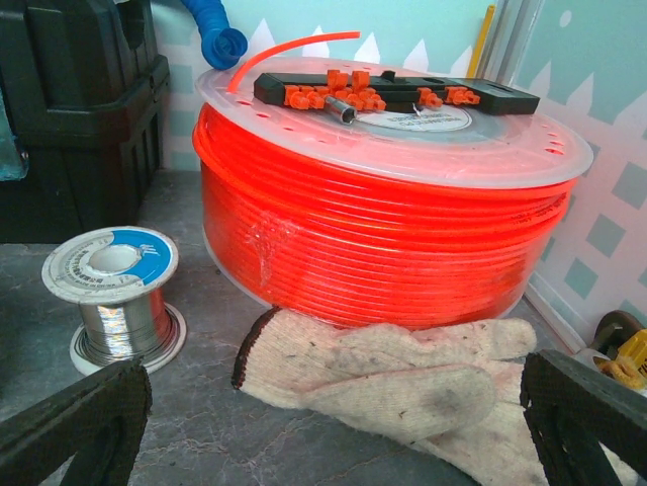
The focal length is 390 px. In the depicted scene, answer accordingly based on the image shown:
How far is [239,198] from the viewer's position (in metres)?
0.257

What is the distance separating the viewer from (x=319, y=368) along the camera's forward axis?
0.235 metres

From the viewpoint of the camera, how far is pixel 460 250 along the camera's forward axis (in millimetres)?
239

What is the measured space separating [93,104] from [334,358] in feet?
0.720

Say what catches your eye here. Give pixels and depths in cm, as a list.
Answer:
- knitted glove (404, 370): 22.1 cm
- solder spool (112, 294): 19.3 cm

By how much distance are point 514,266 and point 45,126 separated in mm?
312

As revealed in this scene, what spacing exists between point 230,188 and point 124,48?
0.136 metres

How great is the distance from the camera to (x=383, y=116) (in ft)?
0.965

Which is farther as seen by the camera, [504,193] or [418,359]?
[418,359]

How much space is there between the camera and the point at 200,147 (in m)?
0.282

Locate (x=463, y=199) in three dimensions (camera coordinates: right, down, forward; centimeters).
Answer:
(7.9, -2.6, 21.6)

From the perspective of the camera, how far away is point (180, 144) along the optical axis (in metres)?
0.473

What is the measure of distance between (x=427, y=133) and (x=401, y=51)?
24.4 cm

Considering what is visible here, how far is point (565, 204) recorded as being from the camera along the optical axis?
282mm

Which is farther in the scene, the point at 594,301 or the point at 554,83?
the point at 554,83

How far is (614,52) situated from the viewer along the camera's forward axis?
1.137 feet

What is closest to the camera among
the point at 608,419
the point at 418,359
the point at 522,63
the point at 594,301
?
the point at 608,419

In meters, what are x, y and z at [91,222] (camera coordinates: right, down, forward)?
(-0.171, -0.020, 0.302)
